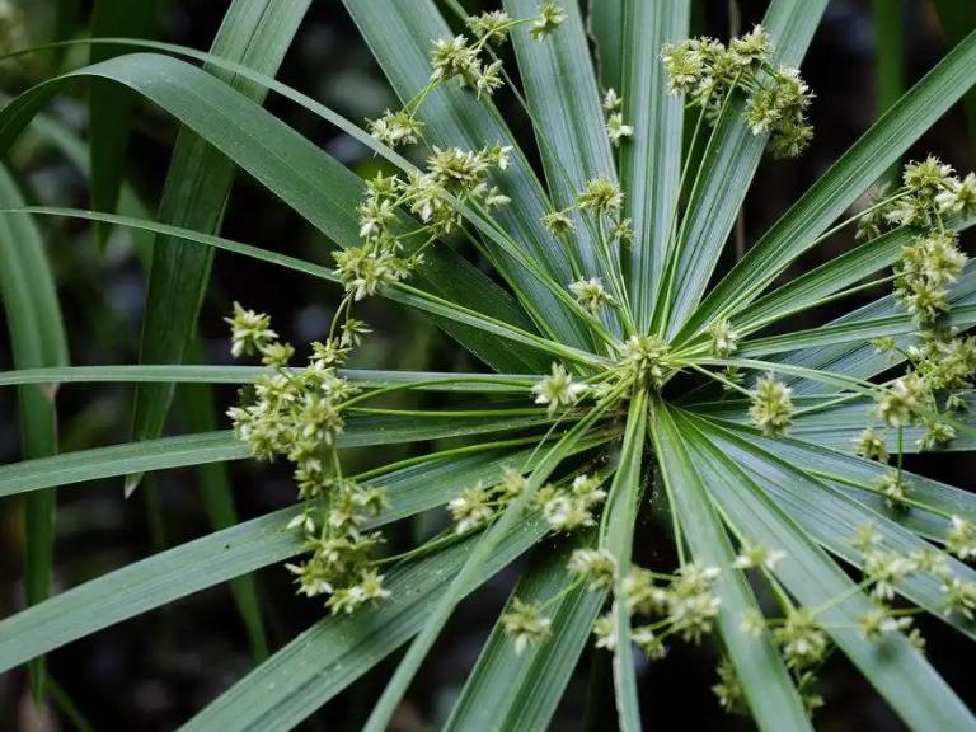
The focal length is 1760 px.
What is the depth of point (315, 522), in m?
0.277
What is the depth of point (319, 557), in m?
0.271
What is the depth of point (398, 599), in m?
0.276
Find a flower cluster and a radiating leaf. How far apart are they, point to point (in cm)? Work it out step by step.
Flower cluster: at (927, 311), depth ≈ 28.4 cm
Radiating leaf: at (905, 126), depth ≈ 30.3 cm
Gap in the image plane ≈ 3.2 cm
Depth gap = 30.3 - 28.4 = 1.9 cm
Total distance = sqrt(gap in the image plane^2 + depth gap^2) = sqrt(3.2^2 + 1.9^2) = 3.7 cm
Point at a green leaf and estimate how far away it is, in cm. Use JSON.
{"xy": [327, 273], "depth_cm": 29.0}
